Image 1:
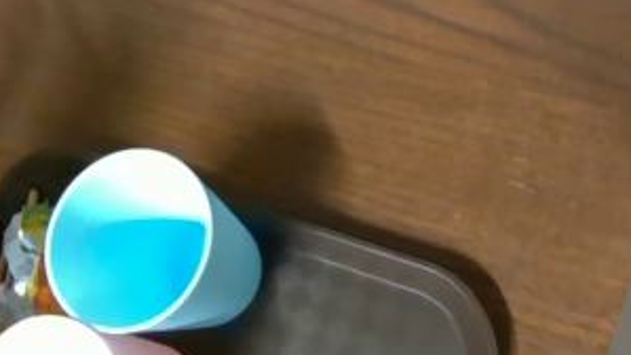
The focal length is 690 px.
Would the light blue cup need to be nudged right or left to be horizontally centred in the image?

right

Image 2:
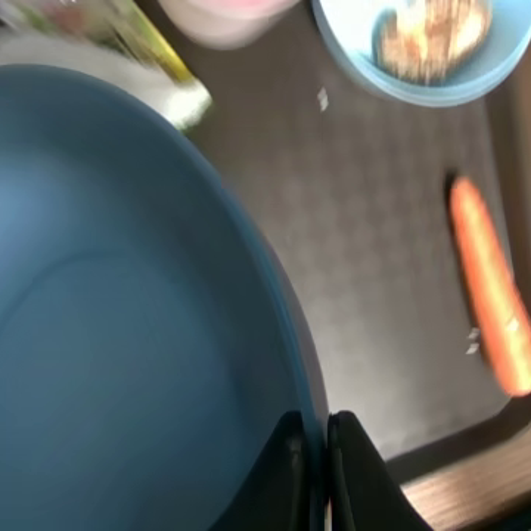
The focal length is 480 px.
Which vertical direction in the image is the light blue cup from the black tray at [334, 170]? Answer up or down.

up

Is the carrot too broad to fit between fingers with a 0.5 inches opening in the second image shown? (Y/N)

Y

